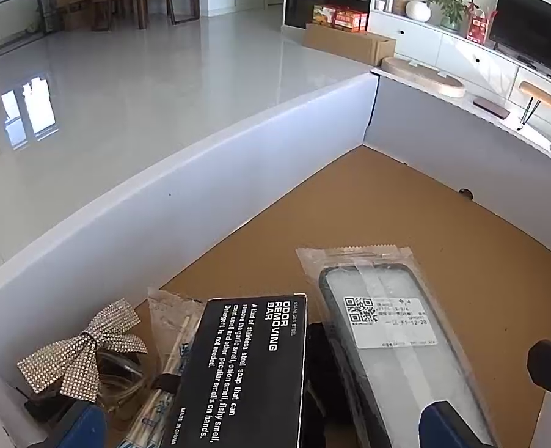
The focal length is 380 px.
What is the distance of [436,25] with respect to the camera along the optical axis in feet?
7.995

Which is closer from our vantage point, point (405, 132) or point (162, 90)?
point (405, 132)

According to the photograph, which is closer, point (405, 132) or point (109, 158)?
point (405, 132)

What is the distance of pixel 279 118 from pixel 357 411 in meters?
0.230

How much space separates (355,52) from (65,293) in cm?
284.0

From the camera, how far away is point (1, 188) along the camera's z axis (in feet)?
4.598

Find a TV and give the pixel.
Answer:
[550,32]

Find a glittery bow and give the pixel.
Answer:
[80,355]

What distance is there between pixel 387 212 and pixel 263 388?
0.258m

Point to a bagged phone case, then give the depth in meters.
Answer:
(397, 362), 0.210 meters

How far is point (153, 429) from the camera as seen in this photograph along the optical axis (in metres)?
0.173

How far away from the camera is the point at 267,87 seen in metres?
2.164

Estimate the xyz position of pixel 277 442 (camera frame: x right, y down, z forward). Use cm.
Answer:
(0.2, 9.2, 14.0)

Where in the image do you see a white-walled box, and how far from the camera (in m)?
(159, 214), 0.248 m

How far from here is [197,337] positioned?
0.644ft

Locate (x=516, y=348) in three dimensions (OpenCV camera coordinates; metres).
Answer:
(0.206, 0.093, 0.259)

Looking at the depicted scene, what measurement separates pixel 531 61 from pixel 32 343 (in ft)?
10.169

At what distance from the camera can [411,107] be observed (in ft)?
1.365

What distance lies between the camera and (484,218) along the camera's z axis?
0.388 meters

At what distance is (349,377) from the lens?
207 mm

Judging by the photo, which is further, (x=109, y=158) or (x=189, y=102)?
(x=189, y=102)
